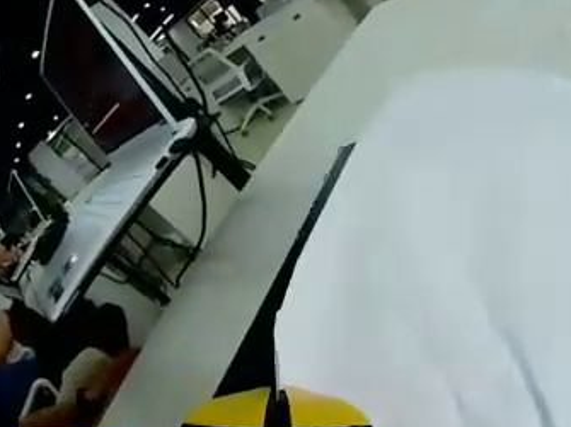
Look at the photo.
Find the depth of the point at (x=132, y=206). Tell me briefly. The scene depth at the point at (x=132, y=206) is 34.0 centimeters.
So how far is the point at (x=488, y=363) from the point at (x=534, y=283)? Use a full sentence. The Euclidean distance from the point at (x=488, y=363) to the point at (x=534, y=283) measures 5.2 centimeters.
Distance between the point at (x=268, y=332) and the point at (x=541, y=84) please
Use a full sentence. The distance of the point at (x=268, y=332) from the point at (x=541, y=84) is about 33.4 centimeters.
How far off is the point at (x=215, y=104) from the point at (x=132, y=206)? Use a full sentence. In the real scene, the point at (x=132, y=206) and the point at (x=215, y=104) are separated by 306.9 centimeters, point to point.
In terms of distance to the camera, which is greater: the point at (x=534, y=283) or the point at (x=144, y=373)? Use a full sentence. Of the point at (x=534, y=283) and the point at (x=144, y=373), the camera is farther from the point at (x=144, y=373).
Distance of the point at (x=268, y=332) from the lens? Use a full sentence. The distance between the camera and the point at (x=268, y=332) comes out to 27.6 centimeters.
